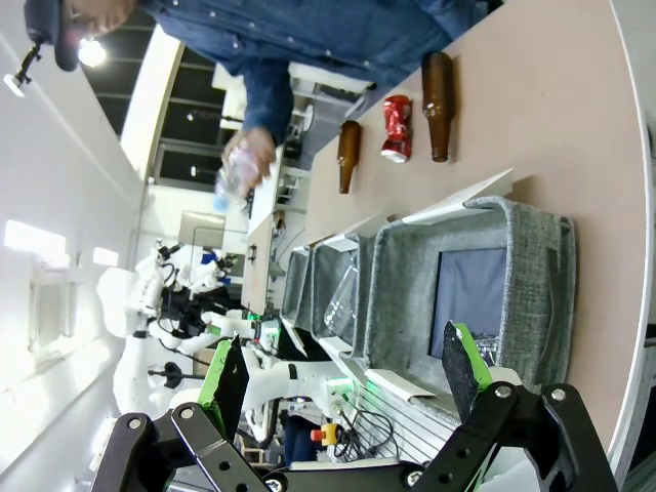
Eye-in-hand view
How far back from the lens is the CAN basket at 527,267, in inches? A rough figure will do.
Looks like 12 in.

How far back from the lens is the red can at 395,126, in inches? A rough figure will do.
Looks like 27 in.

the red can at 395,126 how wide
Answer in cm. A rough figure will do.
roughly 5 cm

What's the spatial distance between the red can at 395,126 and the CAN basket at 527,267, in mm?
The distance is about 470 mm.

